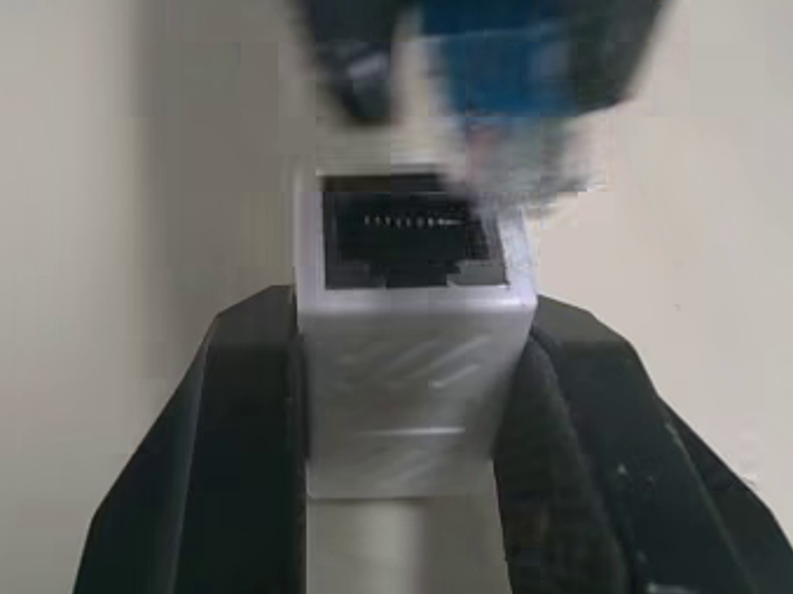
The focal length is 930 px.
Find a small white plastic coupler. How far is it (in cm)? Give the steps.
Pixel: (415, 330)
Edges: (300, 330), (527, 330)
Size in pixels = 527 − 300 = 227 px
Physical size ≈ 2.0 cm
Distance from the camera = focal length × physical size ÷ size in pixels = 930 × 2.0 ÷ 227 = 8.2 cm
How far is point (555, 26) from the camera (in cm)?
6.3
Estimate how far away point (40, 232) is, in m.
0.129
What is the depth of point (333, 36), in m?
0.064
